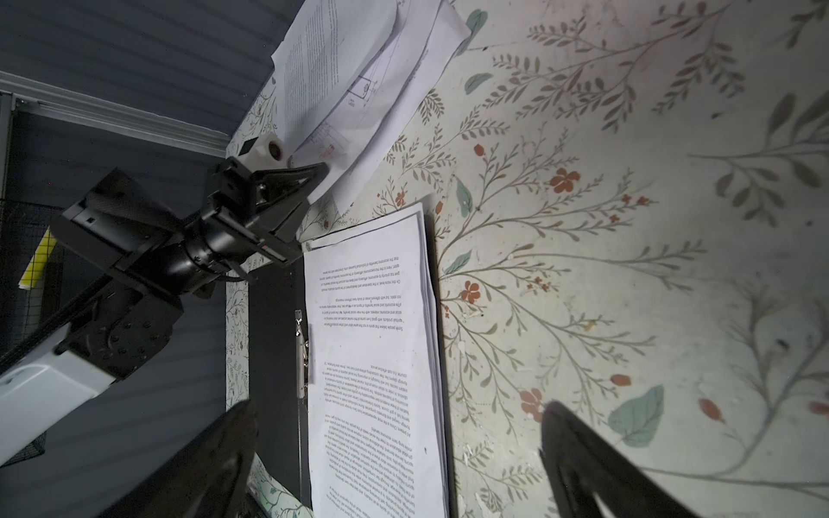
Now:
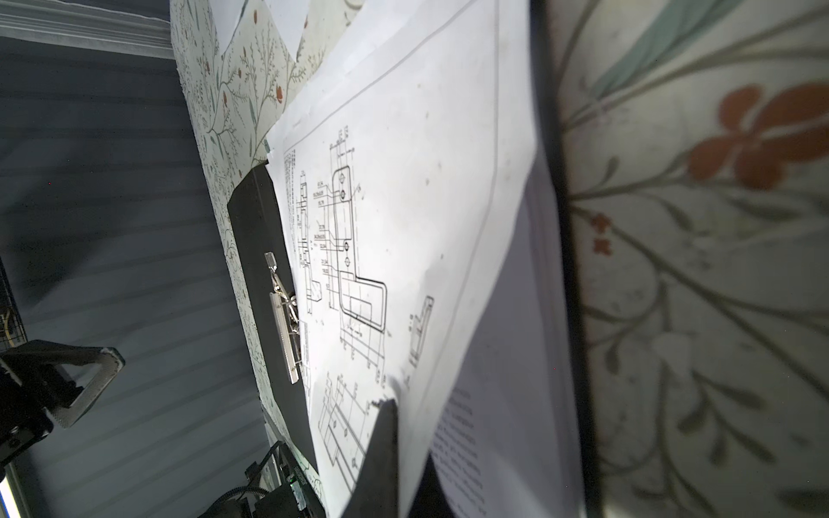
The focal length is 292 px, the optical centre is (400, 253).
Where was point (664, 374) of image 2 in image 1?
[459, 353]
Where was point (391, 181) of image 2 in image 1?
[384, 284]
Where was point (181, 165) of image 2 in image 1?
hidden
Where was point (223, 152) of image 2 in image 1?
hidden
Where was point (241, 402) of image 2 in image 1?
hidden
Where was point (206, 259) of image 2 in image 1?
[207, 312]
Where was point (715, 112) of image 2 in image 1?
[463, 284]
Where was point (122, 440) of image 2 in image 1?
[82, 481]
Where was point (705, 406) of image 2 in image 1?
[467, 361]
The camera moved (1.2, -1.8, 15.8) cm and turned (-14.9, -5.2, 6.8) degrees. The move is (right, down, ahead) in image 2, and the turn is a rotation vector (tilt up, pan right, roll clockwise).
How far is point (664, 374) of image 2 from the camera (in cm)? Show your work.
Match in image 1: (459, 353)
Lens distortion: small
With the camera's turn undone = (459, 353) rotated by (14.9, 5.2, -6.8) degrees = (490, 266)
Shift in x = 490 - 664 = -174 px
Pixels from centre = 490 - 400 = 90 px
Depth = (focal length * move right - pixels from centre * move ahead) / shift = (292 * 1.2 - 90 * 15.8) / (-174) = (350.4 - 1422) / (-174) = -1071.6 / (-174) = 6.2 cm
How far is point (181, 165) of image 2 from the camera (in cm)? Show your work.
Match in image 1: hidden, so can't triangulate
Estimated depth: about 60.5 cm
